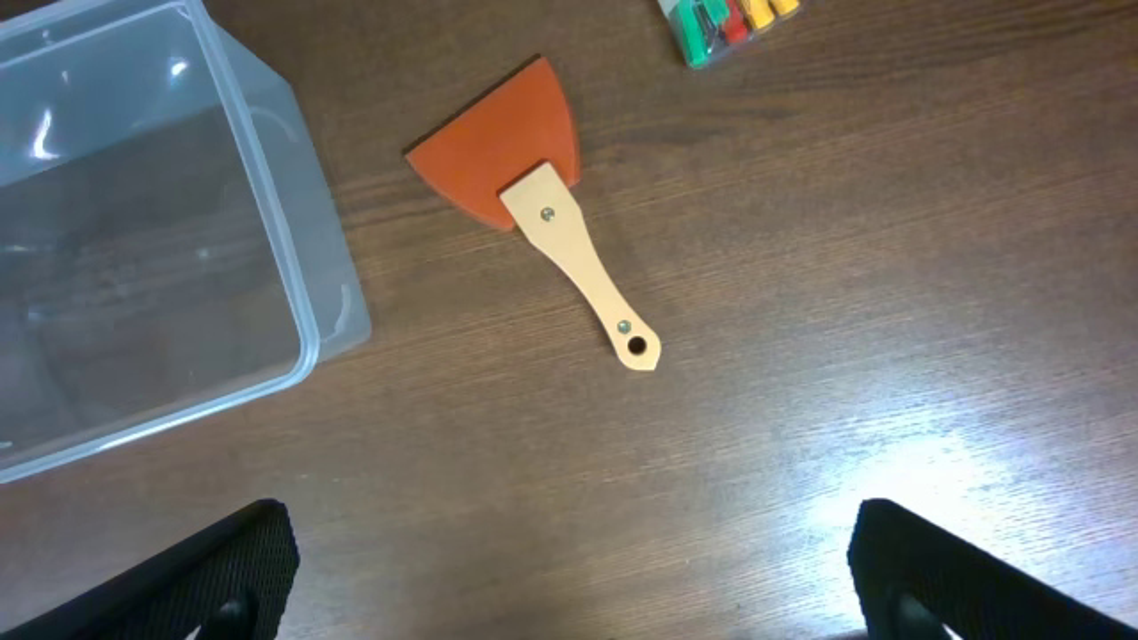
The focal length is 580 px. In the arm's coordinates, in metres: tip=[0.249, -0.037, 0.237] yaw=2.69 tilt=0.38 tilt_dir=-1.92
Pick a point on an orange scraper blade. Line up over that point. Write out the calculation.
Orange scraper blade: at (511, 134)
Spot straight below the gripper: (583, 356)
Gap right in the image ~ -0.041 m
Gap up in the image ~ 0.128 m
Image right, in the arm's axes = (cos(yaw), sin(yaw)) = (cos(2.69), sin(2.69)) = (-0.900, 0.436)
Image up, in the arm's axes = (-sin(yaw), cos(yaw)) = (-0.436, -0.900)
Move = gap right * image right + gap up * image up = -0.041 * (-0.900, 0.436) + 0.128 * (-0.436, -0.900) = (-0.019, -0.133) m
Target = tip + move = (0.249, -0.037) + (-0.019, -0.133) = (0.230, -0.170) m
Length of the move = sqrt((-0.019)**2 + (-0.133)**2) = 0.134 m
Already lined up (within 0.02 m)? 0.134 >= 0.02, so no
